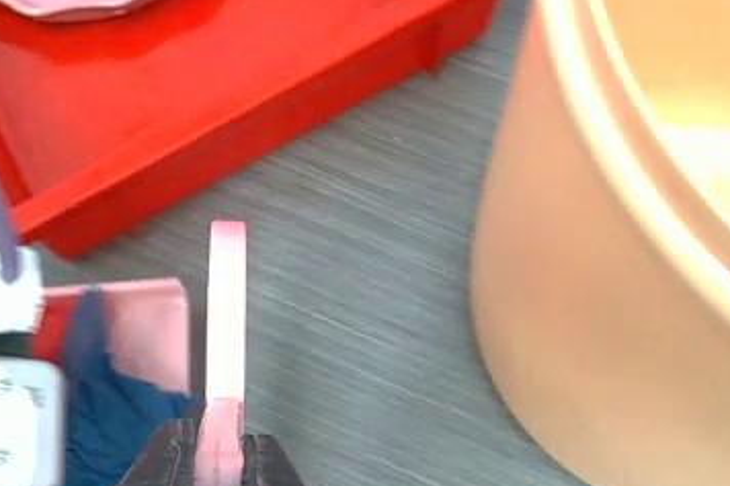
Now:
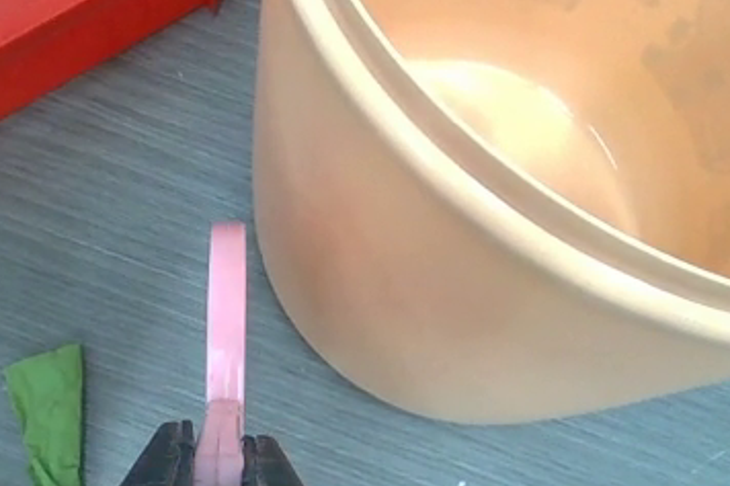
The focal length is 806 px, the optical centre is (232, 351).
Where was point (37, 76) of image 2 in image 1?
[258, 141]
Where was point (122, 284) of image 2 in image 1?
[327, 347]
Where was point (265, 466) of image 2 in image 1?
on the gripper
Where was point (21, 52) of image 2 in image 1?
[249, 120]
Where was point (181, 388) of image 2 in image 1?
[381, 457]
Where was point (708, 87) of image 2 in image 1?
out of view
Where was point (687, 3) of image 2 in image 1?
out of view
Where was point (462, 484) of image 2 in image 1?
out of view
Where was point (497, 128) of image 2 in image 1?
out of view
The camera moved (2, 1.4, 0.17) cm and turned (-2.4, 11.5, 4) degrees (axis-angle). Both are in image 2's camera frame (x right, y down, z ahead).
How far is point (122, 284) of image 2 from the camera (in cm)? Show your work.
Match in image 1: (327, 347)
Lens distortion: small
Corrected for the turn = (327, 347) rotated by (2.4, -11.5, -4) degrees = (163, 312)
Disparity in x = 163 − 122 = 41 px
Pixels from centre = 163 − 232 = -69 px
Depth = (focal length × move right − pixels from centre × move ahead) / disparity = (806 × 2 − (-69) × 0.17) / 41 = (1612 − (-11.73)) / 41 = 1623.73 / 41 = 39.6 cm
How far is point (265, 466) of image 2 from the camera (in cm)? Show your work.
Match in image 1: it moves with the camera, so can't triangulate
Depth by eye ≈ 12.0 cm
